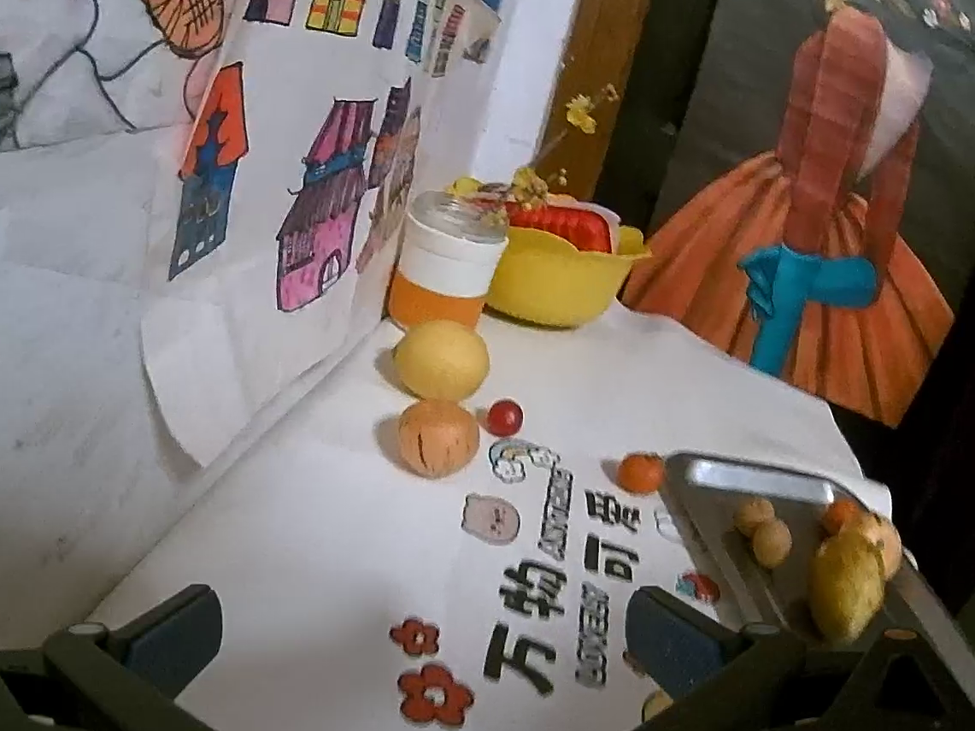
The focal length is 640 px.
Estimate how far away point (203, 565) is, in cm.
26.3
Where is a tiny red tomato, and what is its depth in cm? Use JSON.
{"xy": [505, 417], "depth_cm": 41.3}
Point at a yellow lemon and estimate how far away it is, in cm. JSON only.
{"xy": [439, 359], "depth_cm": 41.1}
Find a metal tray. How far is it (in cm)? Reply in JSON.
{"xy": [705, 491], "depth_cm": 42.3}
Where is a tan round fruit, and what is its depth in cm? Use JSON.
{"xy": [439, 436], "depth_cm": 34.2}
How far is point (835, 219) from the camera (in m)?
0.806
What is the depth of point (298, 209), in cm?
28.6
